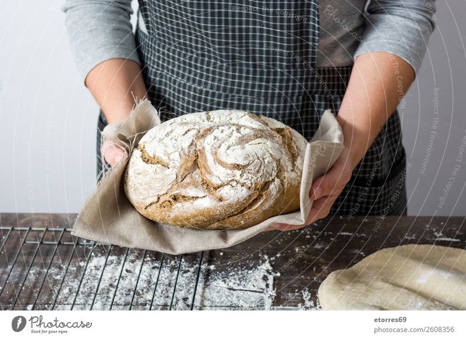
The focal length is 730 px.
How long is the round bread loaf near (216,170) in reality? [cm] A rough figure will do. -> 26 centimetres
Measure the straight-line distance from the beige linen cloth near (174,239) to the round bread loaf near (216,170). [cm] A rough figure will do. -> 13 centimetres
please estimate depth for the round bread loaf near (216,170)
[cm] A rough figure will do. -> 103 centimetres
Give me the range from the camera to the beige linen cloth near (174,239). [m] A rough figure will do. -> 1.09 metres
